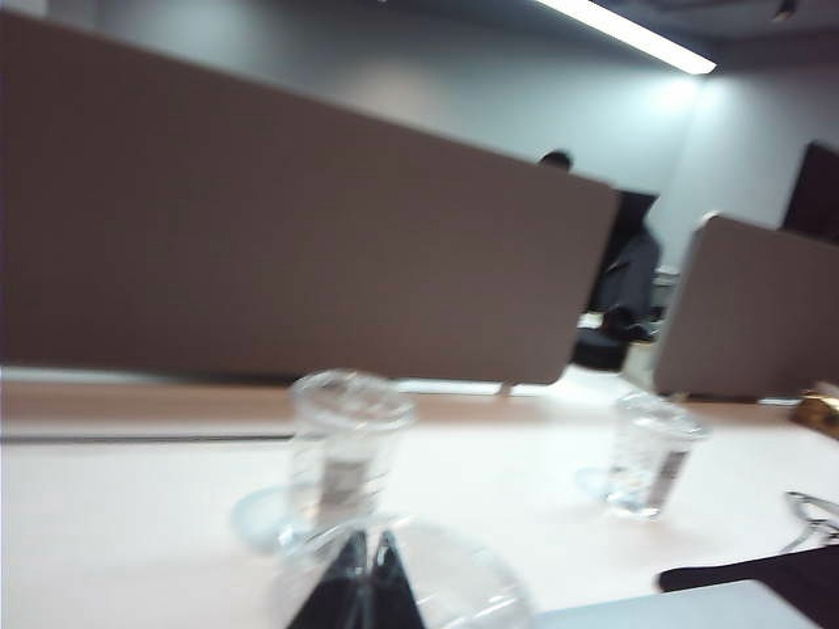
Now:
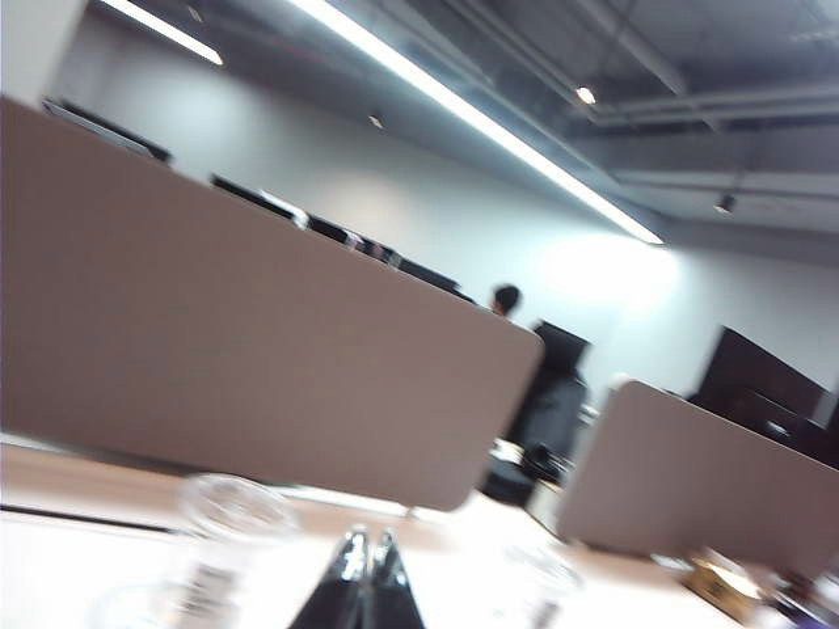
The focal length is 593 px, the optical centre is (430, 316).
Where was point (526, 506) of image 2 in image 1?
[619, 368]
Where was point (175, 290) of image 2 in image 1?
[230, 200]
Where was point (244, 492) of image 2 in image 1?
[354, 383]
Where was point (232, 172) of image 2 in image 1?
hidden
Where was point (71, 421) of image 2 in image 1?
[164, 350]
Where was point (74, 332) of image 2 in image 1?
[143, 261]
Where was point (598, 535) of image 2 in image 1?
[700, 384]
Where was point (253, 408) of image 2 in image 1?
[334, 309]
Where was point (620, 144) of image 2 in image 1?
out of view
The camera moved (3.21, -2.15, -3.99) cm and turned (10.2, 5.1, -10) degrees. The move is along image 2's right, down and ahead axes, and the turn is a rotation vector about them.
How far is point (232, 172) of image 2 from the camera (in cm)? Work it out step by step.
Same point in image 1: hidden, so can't triangulate
Depth ≈ 443.4 cm
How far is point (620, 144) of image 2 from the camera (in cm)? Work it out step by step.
Same point in image 1: out of view, so can't triangulate
Depth ≈ 467.7 cm
